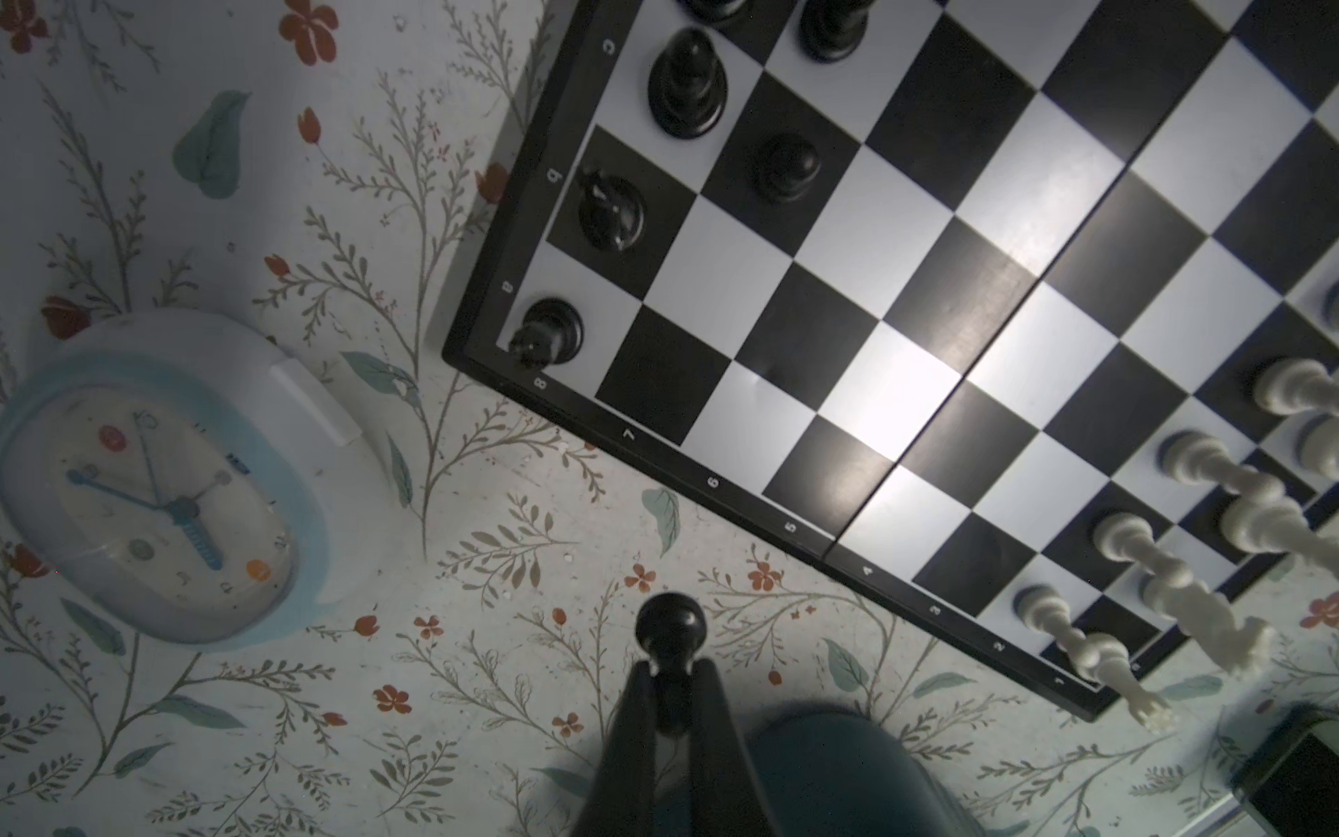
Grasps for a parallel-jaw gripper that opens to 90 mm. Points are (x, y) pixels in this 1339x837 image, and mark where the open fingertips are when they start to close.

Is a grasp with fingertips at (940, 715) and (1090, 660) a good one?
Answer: No

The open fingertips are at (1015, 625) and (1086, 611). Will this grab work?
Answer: Yes

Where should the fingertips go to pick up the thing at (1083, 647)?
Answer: [[970, 644], [1133, 581]]

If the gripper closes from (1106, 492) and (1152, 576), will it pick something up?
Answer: Yes

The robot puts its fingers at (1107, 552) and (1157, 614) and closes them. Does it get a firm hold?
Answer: No

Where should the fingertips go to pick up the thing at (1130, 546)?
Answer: [[1103, 482], [1149, 589]]

